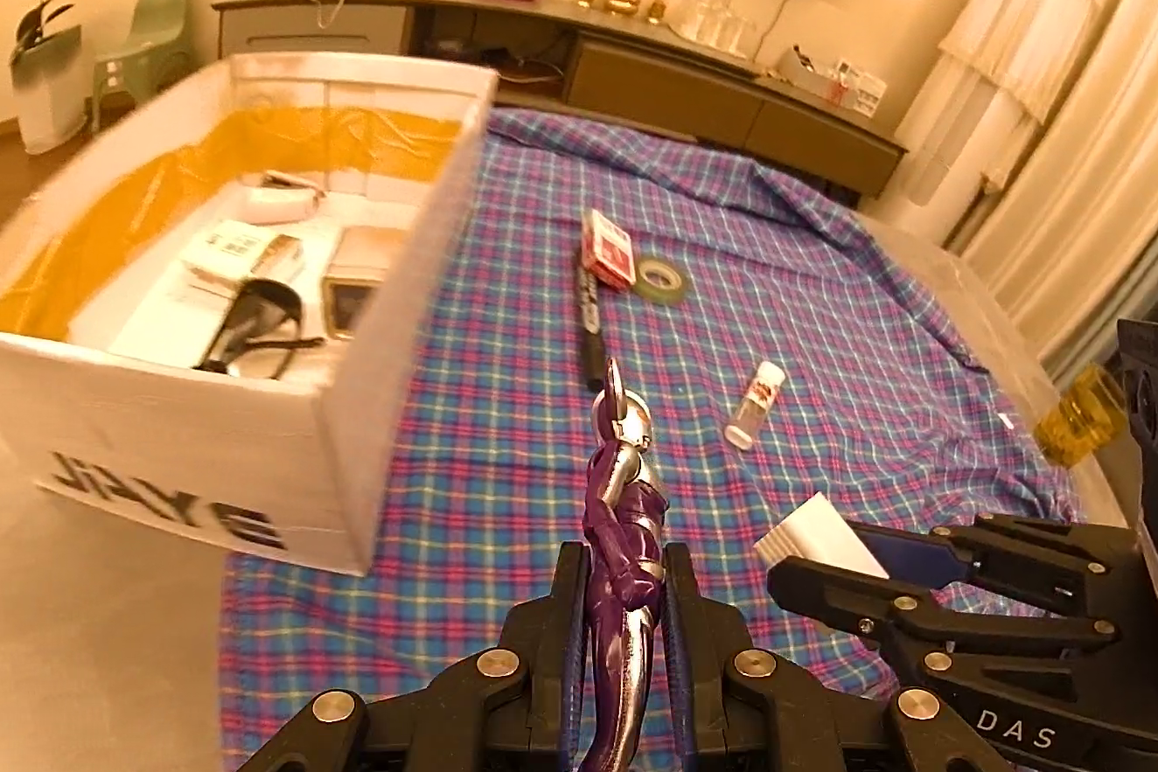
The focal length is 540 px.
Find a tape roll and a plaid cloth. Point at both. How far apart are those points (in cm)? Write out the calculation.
Tape roll: at (662, 283), depth ≈ 40.0 cm
Plaid cloth: at (886, 421), depth ≈ 38.5 cm
Gap in the image plane ≈ 20.5 cm
Depth gap = 40.0 - 38.5 = 1.5 cm
Distance = √(gap in the image plane² + depth gap²) = √(20.5² + 1.5²) = 20.6 cm
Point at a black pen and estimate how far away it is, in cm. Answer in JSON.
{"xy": [589, 315], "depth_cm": 34.0}
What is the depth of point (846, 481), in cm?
33.0
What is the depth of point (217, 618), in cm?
17.3
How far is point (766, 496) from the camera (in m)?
0.30
